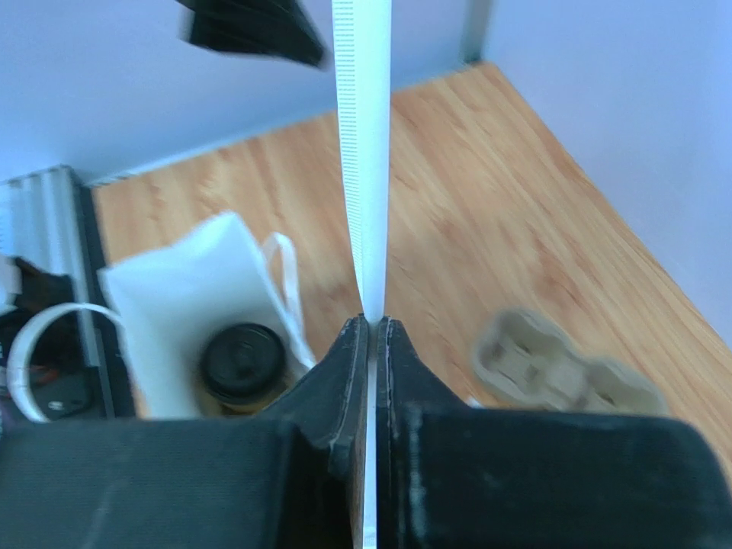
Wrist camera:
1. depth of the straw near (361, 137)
120 millimeters
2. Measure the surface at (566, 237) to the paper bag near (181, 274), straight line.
525 millimeters
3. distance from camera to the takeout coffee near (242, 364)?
494 millimeters
